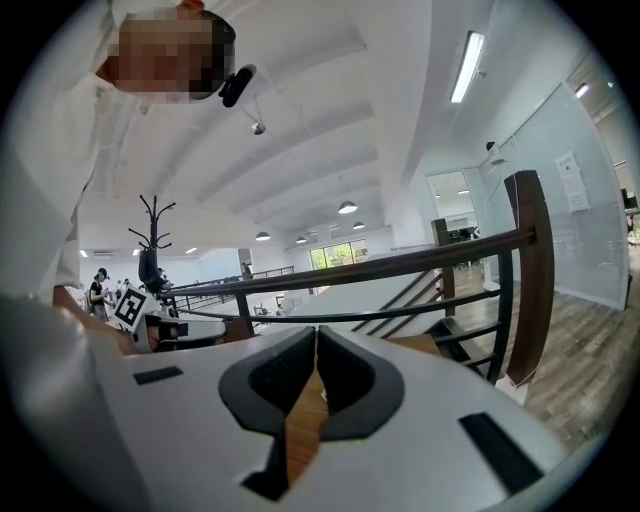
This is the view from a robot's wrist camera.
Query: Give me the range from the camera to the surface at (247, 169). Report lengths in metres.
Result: 3.34 m.
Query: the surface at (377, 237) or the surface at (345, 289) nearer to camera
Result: The surface at (345, 289).
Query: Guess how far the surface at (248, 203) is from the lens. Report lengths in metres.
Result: 4.95 m.
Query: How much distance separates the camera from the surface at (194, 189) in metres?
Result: 3.34 m.
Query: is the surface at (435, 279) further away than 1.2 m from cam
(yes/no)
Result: Yes.
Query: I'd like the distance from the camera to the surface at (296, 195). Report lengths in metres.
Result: 5.08 m.
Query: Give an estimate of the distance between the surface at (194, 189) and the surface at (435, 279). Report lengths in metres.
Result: 5.77 m.
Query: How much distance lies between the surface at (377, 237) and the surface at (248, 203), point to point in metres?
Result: 5.02 m.
